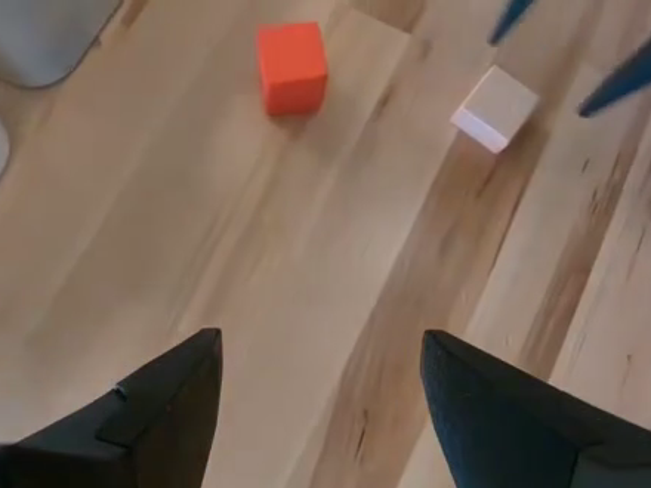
Gripper stays still; the plain light-wood block located at column 494, row 111 moves. Left or right in the image to align?
left

In this gripper-camera shot, is the orange cube located at column 293, row 68 positioned more than 70 millimetres from the fingertips, measured point to point? Answer yes or no.
Yes.

Advancing 70 millimetres: do the gripper fingertips pass the plain light-wood block located at column 494, row 111? Answer yes or no.
No.

down or up in the image to keep the gripper away from the plain light-wood block located at column 494, row 111?
down

